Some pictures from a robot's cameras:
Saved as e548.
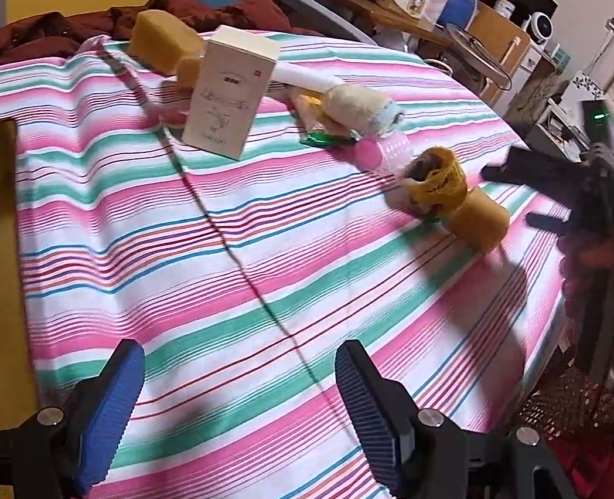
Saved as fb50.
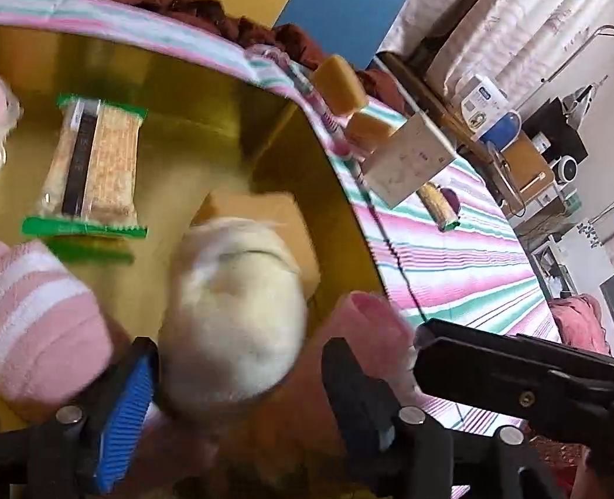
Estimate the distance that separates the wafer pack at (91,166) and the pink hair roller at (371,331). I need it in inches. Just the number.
6.0

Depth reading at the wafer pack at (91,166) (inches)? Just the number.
6.1

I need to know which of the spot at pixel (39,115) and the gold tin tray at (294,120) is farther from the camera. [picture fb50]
gold tin tray at (294,120)

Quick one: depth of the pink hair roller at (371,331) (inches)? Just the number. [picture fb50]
4.9

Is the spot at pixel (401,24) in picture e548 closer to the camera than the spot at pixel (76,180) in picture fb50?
no

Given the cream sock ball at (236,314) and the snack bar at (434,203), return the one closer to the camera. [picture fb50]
cream sock ball

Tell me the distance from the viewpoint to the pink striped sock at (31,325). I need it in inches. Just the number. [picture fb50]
3.2

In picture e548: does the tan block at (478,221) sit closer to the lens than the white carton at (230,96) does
no

